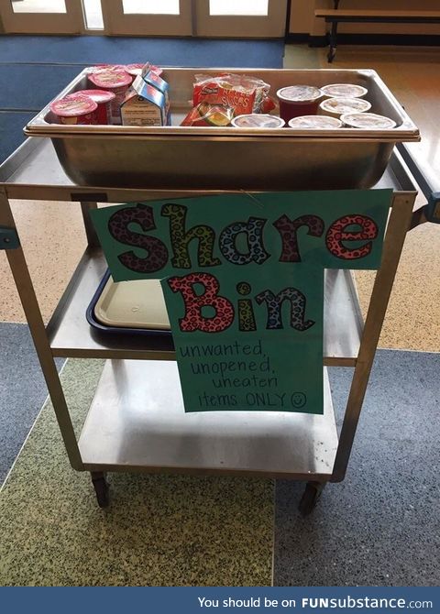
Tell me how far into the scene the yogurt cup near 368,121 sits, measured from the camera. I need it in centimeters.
108.9 cm
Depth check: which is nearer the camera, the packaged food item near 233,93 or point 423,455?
the packaged food item near 233,93
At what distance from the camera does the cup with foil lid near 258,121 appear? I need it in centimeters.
110.4 cm
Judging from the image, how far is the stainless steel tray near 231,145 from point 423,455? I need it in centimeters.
82.9 cm
